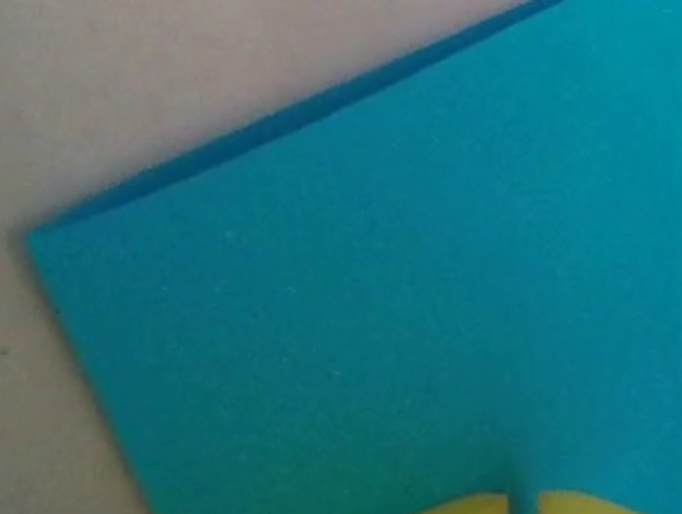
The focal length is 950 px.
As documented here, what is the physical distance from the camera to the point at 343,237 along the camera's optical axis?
0.073 meters

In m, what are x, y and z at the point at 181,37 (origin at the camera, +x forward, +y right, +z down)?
(0.062, -0.010, -0.014)

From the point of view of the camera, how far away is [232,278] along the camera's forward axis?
69 millimetres

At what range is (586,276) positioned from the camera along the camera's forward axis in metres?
0.089

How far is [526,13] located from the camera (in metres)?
0.075

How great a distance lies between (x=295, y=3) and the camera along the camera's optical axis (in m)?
0.065

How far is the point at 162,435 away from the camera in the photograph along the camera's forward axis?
0.071 m

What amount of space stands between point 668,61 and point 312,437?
0.155 ft

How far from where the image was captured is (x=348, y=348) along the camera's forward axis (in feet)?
0.252

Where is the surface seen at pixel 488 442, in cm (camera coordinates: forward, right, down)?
(8.9, 1.4, 1.7)

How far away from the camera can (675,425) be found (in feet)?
0.348

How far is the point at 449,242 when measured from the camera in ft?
0.258

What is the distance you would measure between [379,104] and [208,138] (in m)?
0.013

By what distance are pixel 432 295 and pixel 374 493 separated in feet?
0.059

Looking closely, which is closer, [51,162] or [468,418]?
[51,162]

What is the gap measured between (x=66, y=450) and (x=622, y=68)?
0.180ft

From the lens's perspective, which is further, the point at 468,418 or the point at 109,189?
the point at 468,418

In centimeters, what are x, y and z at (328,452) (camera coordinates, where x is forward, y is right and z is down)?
(7.9, -0.1, 1.6)
